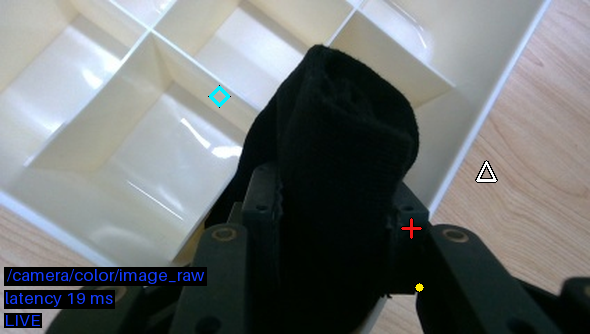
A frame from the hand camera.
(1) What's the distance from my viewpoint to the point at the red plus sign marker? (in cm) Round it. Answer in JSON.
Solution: {"answer_cm": 7}
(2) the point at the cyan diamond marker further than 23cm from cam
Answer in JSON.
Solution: {"answer": false}
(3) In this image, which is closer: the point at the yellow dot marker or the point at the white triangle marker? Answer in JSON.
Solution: {"answer": "point at the yellow dot marker"}
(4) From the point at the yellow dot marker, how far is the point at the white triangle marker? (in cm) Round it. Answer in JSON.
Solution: {"answer_cm": 15}
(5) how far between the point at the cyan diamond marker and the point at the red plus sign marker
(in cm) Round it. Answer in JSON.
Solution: {"answer_cm": 10}
